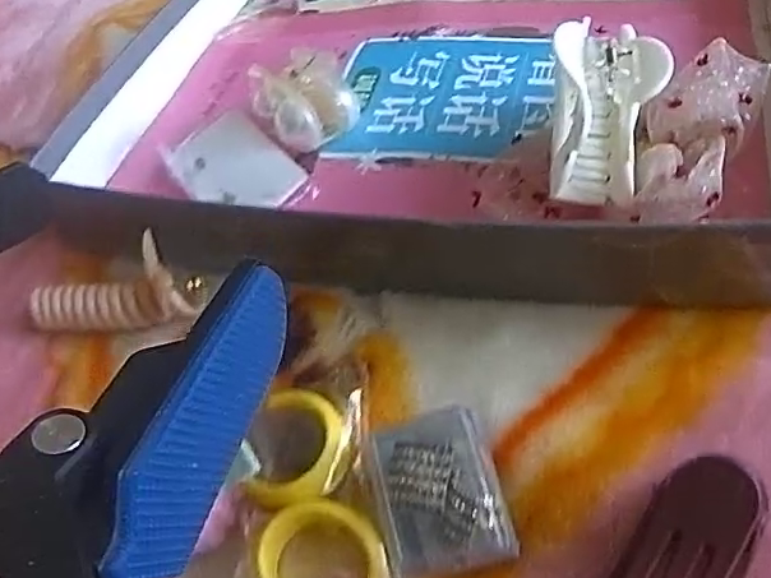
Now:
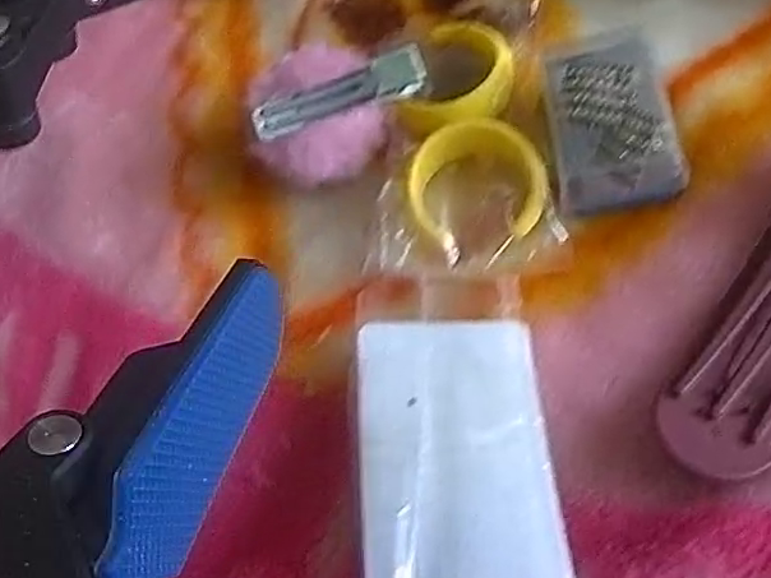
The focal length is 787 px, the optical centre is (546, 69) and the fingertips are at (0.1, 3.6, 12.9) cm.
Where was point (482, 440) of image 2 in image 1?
out of view
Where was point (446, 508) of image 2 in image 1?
out of view
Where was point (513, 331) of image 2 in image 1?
out of view
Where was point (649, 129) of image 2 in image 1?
[472, 511]
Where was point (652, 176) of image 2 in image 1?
[483, 552]
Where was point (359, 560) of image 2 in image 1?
out of view
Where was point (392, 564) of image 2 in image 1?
out of view
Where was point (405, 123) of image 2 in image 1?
[252, 498]
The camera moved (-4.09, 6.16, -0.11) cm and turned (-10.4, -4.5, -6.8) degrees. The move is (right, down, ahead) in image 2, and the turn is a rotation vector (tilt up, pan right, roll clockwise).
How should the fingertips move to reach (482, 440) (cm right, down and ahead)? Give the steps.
In image 1: out of view, so can't triangulate
Depth by eye: about 15.0 cm
Right of the camera: about -1.3 cm
Down from the camera: about 7.7 cm
Offset = (right, down, depth) - fingertips = (-1.3, 7.7, 15.0) - (0.1, 3.6, 12.9) = (-1.4, 4.1, 2.1) cm
Between the fingers? no
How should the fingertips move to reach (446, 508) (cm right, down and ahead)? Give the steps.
In image 1: out of view, so can't triangulate
Depth by eye: about 13.8 cm
Right of the camera: about -2.0 cm
Down from the camera: about 8.7 cm
Offset = (right, down, depth) - fingertips = (-2.0, 8.7, 13.8) - (0.1, 3.6, 12.9) = (-2.1, 5.1, 0.9) cm
Between the fingers? no
